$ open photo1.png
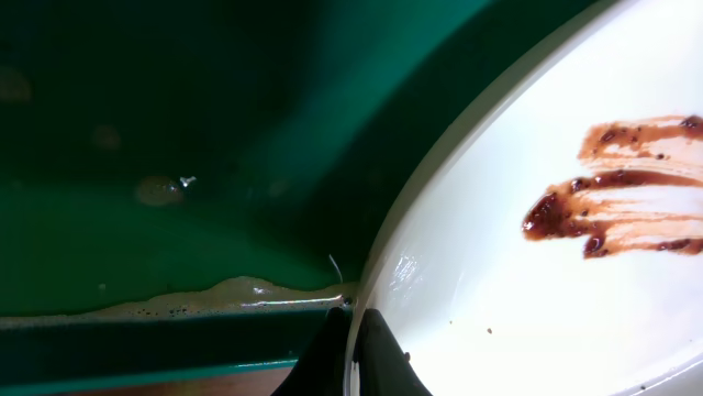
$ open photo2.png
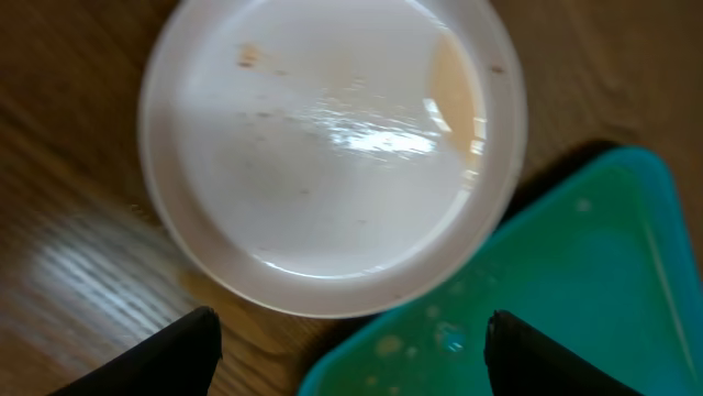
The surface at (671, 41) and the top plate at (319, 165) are 264 mm apart.
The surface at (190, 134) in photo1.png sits 75 mm from the camera.
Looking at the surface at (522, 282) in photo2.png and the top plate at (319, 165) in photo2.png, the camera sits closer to the top plate at (319, 165) in photo2.png.
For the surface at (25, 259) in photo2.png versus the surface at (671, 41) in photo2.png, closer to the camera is the surface at (25, 259) in photo2.png.
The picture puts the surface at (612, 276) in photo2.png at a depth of 276 mm.
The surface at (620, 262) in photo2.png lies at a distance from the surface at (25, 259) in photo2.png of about 384 mm.
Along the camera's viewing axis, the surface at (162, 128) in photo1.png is 73 mm out.
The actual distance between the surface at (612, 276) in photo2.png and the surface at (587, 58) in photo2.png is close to 166 mm.
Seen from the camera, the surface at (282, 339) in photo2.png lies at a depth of 221 mm.
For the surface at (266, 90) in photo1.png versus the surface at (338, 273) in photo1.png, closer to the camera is the surface at (266, 90) in photo1.png.
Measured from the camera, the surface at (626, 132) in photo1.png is 91 mm away.
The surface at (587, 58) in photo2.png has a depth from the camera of 234 mm.
